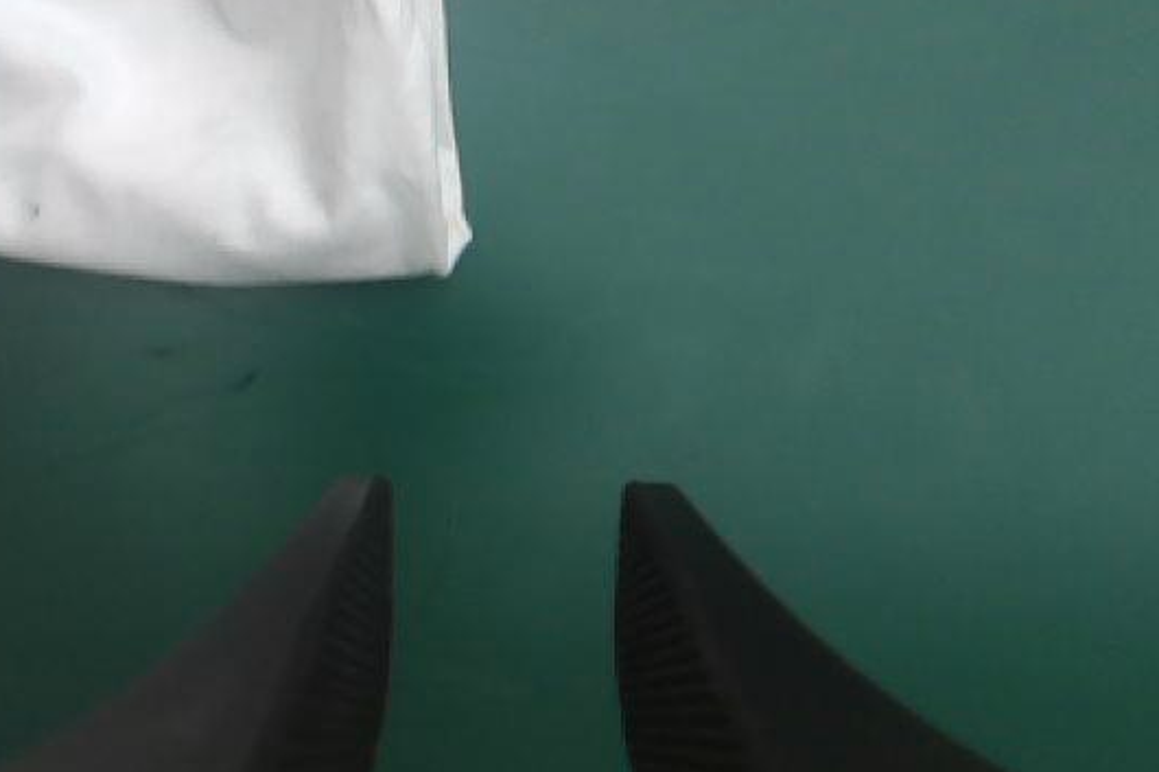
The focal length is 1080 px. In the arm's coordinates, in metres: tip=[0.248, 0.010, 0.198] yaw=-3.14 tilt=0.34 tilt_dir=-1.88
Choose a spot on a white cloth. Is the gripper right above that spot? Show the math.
White cloth: pixel (114, 36)
Spot straight below the gripper: (440, 394)
Error right in the picture ≈ -0.070 m
Error up in the picture ≈ 0.076 m
Picture right, in the arm's axes = (cos(yaw), sin(yaw)) = (cos(-3.14), sin(-3.14)) = (-1.000, -0.002)
Picture up, in the arm's axes = (-sin(yaw), cos(yaw)) = (0.002, -1.000)
Move = error right × picture right + error up × picture up = -0.070 × (-1.000, -0.002) + 0.076 × (0.002, -1.000) = (0.070, -0.076) m
Target = tip + move = (0.248, 0.010) + (0.070, -0.076) = (0.318, -0.066) m
Length of the move = √(0.070² + (-0.076)²) = 0.103 m
Lined up (within 0.02 m)? 0.103 ≥ 0.02, so no
